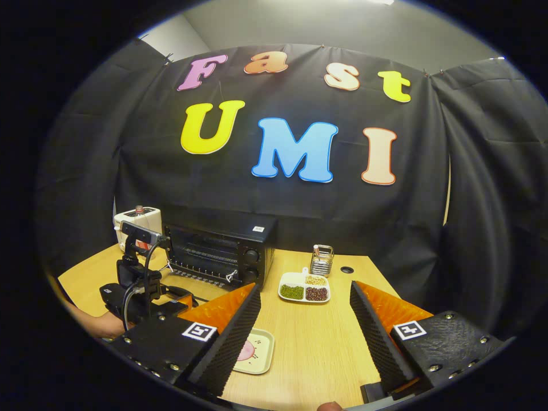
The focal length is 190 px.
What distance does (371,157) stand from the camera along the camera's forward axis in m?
0.657

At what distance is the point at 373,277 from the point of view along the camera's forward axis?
54.1 cm

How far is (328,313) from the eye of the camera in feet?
1.236

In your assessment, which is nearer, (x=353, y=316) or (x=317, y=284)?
(x=353, y=316)

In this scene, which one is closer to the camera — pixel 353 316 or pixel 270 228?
pixel 353 316

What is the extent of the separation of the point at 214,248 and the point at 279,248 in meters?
0.288

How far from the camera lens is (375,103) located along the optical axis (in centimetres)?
62.6

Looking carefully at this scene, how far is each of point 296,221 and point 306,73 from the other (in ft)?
2.654

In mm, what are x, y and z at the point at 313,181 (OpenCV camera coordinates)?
(153, -107, 705)

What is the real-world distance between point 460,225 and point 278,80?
44.52 inches

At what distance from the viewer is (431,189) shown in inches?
23.63

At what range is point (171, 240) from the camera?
0.504 m

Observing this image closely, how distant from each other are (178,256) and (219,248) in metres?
0.149

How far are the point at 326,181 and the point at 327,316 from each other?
54.5 cm

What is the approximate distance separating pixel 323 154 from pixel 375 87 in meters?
0.523

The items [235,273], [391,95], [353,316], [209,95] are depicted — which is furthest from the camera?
[209,95]

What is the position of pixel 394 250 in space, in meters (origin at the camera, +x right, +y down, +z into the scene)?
(0.547, 0.237, 0.684)

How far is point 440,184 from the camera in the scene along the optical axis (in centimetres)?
58.4

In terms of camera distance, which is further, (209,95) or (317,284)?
(209,95)

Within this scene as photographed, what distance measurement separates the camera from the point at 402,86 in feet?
1.905

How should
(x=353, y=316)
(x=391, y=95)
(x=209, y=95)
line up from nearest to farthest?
(x=353, y=316), (x=391, y=95), (x=209, y=95)

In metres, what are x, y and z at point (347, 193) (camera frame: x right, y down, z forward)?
(0.294, -0.055, 0.689)

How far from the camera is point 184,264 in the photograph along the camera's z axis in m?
0.512
